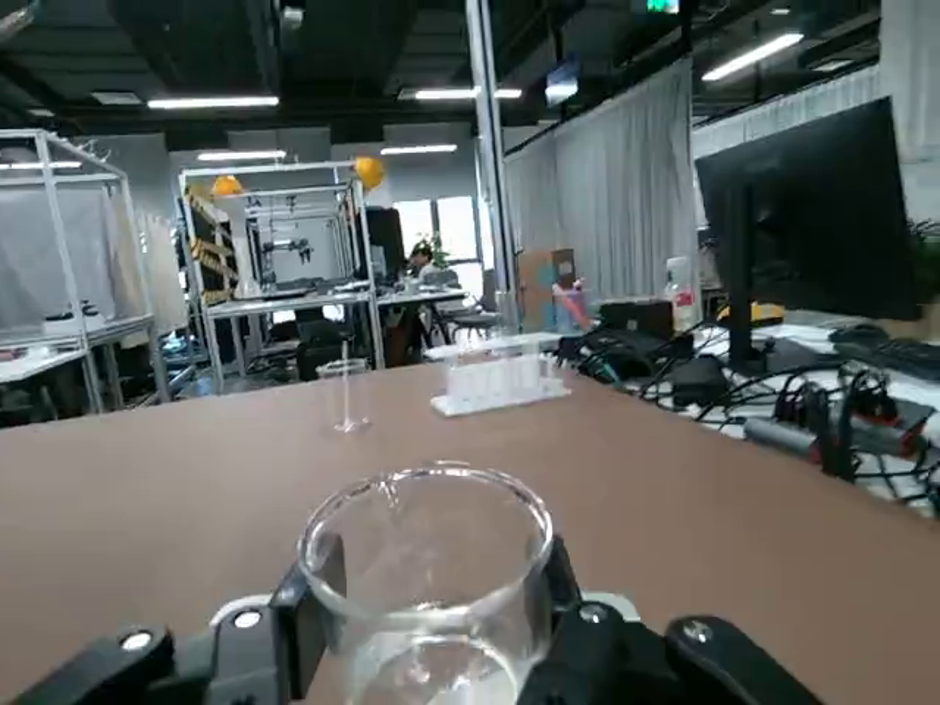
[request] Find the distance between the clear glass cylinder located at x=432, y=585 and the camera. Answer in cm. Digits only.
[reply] 16
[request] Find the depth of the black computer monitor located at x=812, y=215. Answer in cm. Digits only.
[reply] 93
